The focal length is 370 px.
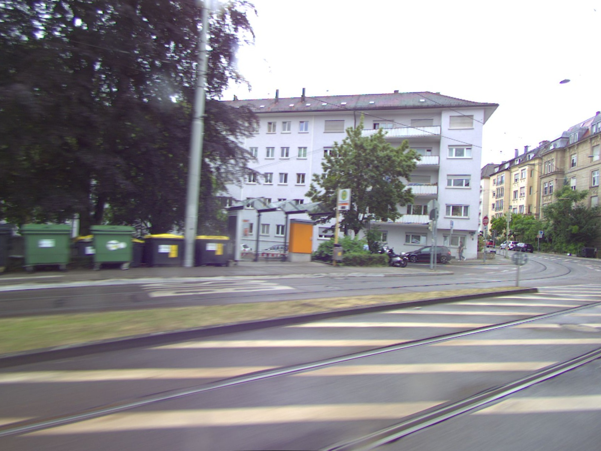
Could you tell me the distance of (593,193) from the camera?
187 ft

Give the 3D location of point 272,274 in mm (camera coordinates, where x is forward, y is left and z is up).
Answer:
(13035, 1005, -1671)

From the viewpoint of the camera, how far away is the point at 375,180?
29579 millimetres

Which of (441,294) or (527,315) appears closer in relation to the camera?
(527,315)

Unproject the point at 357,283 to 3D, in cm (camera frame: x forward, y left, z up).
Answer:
(1215, -185, -180)

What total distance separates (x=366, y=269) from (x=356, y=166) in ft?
36.8

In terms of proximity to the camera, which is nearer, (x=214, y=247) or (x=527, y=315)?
(x=527, y=315)

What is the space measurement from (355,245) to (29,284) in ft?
49.1

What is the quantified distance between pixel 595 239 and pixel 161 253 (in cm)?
6417

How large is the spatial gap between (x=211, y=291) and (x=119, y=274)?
356 cm

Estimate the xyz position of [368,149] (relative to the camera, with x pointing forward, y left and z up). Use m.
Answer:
(25.37, -4.57, 4.95)

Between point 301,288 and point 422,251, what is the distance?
2675cm

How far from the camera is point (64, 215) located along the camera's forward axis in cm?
1250

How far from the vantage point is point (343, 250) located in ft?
65.2

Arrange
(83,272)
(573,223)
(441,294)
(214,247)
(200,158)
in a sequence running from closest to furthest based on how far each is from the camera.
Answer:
(441,294), (83,272), (214,247), (200,158), (573,223)

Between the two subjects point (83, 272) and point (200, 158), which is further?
point (200, 158)

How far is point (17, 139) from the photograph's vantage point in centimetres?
1182

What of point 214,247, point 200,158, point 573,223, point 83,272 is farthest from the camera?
point 573,223

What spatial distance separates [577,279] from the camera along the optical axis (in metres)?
16.2

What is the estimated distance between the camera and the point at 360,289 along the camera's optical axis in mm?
10390

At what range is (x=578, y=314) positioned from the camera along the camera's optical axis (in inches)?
304

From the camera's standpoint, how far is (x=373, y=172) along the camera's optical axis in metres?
25.0

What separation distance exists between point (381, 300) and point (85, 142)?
11.5 meters
